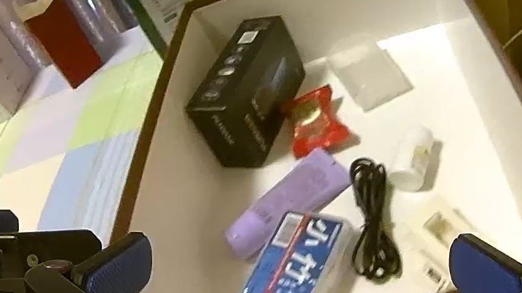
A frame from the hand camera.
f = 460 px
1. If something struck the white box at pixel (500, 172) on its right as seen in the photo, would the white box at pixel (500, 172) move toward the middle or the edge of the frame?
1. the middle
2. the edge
1
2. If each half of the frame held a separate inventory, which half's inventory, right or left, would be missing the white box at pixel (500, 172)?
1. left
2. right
1
